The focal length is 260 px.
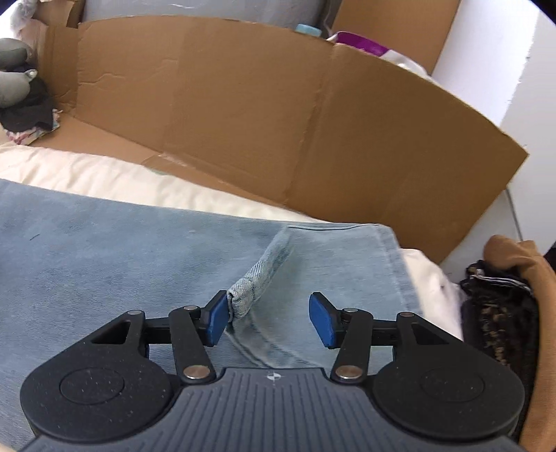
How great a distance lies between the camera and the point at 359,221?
0.988 feet

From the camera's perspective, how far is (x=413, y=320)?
0.083 m

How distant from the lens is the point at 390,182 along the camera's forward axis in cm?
25.9

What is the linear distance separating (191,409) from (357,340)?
0.052 metres

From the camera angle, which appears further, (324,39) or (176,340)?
(324,39)

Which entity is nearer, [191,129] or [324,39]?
[324,39]

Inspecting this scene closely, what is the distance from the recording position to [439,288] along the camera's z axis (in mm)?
238

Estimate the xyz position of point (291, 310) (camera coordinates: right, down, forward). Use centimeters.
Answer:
(1.4, 5.5, 19.3)

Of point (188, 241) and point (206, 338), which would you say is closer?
point (206, 338)

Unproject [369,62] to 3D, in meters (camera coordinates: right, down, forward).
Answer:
(0.091, -0.167, 0.190)

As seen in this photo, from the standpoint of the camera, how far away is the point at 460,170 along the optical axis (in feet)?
0.700

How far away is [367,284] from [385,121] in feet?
0.530

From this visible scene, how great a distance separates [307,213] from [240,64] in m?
0.203

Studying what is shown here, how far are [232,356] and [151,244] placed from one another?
119mm

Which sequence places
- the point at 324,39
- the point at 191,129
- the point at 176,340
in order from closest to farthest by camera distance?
the point at 176,340, the point at 324,39, the point at 191,129

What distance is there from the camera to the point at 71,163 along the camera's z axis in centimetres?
24.6

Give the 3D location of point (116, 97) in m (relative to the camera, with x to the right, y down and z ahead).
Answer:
(-0.271, -0.244, 0.337)

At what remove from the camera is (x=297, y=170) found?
0.298 m

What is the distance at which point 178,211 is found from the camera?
24.1 centimetres

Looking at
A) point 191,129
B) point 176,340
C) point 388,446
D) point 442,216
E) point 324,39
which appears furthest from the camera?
point 191,129

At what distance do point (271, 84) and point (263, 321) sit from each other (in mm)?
243

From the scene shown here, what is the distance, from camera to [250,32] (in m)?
0.227

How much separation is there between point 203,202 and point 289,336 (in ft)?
0.547
